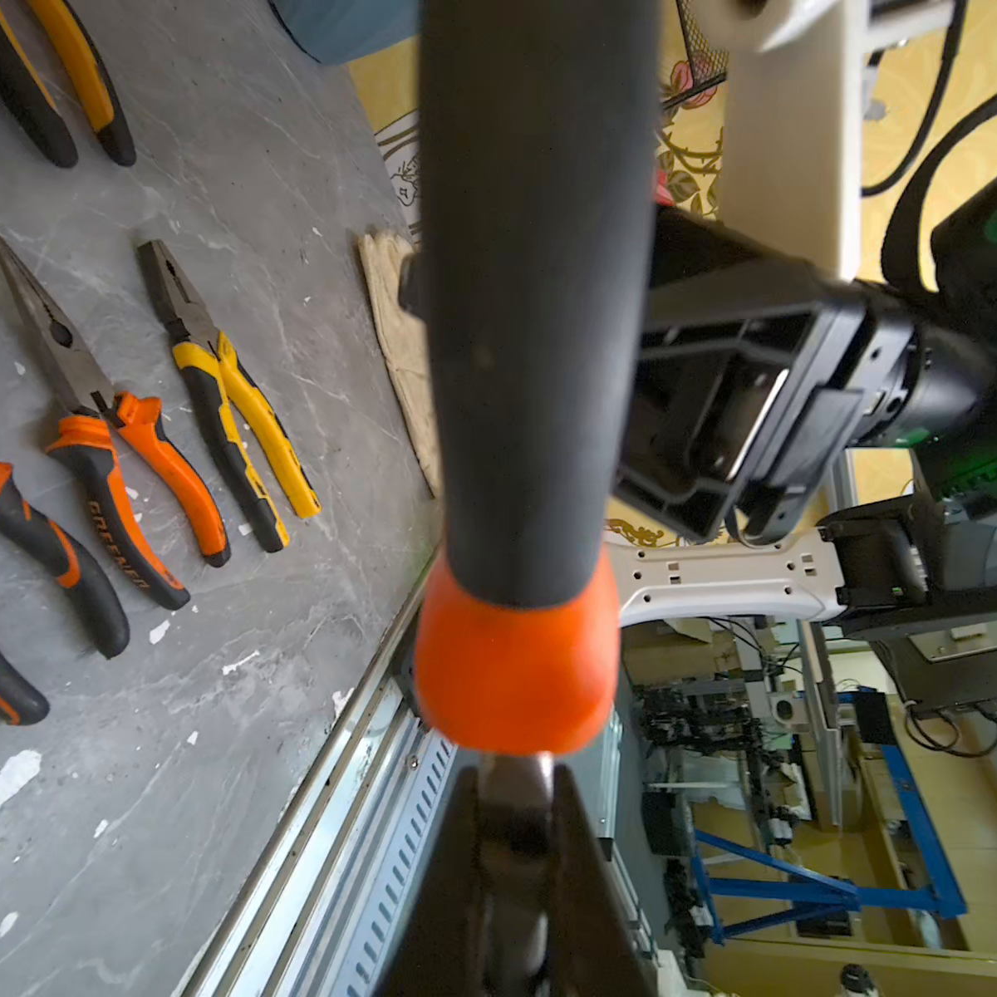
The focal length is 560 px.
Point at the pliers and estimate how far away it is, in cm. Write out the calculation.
Pixel: (217, 379)
Endpoints: (193, 406), (250, 376)
Size in the image = √((250 - 193)² + (406 - 376)²) = 64 px
Physical size ≈ 3.7 cm
Distance from the camera = focal length · physical size / size in the image = 560 · 3.7 / 64 = 32.4 cm
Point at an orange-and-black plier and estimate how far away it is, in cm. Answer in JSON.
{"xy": [100, 406], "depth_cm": 26.0}
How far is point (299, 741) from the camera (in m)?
0.348
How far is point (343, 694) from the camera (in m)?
0.390
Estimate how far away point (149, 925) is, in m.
0.250
